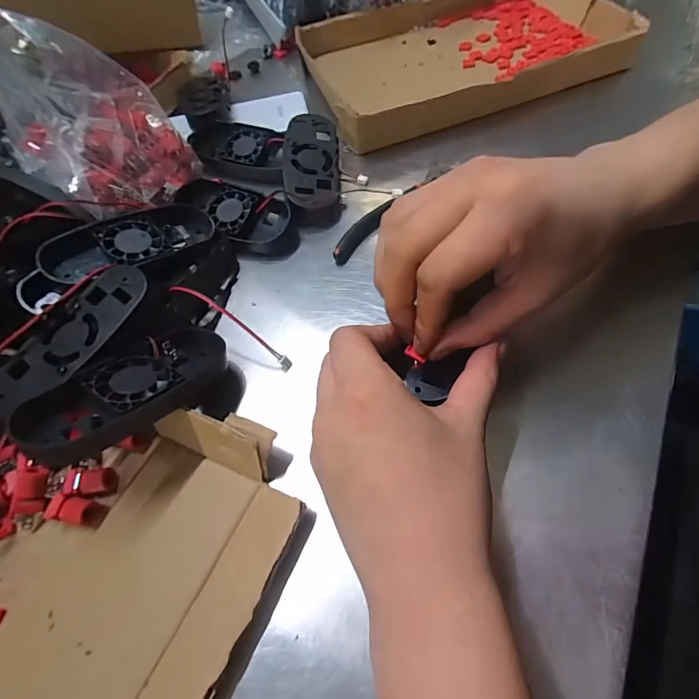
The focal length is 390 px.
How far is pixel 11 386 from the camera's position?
0.784ft

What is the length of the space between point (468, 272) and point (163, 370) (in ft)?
0.60

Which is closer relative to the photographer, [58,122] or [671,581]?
[58,122]

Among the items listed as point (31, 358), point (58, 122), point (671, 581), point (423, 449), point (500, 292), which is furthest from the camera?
point (671, 581)

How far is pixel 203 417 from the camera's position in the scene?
0.23 meters

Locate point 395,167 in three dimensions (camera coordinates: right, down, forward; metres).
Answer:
(0.045, -0.170, 0.384)

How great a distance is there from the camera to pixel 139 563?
0.707ft

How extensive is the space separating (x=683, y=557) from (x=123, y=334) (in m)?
0.59

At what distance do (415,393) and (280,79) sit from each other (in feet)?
1.64

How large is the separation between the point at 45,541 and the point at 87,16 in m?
0.53

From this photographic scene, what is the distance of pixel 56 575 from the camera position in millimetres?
217

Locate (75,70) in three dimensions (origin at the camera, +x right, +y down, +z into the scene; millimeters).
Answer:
(-202, -205, 319)

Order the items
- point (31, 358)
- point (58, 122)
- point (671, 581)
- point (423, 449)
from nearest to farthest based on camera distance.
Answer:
point (423, 449), point (31, 358), point (58, 122), point (671, 581)

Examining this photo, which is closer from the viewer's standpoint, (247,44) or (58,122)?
(58,122)

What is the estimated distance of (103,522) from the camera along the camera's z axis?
229mm

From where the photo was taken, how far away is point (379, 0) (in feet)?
1.72

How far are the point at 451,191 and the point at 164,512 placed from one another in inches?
9.21

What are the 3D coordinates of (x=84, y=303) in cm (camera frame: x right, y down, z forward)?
(-16.7, -2.7, 26.1)

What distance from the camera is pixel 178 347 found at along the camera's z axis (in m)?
0.27

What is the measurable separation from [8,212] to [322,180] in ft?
0.84

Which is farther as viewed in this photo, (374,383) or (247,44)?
(247,44)

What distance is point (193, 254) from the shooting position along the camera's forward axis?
1.007 feet

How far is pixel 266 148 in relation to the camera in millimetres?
400
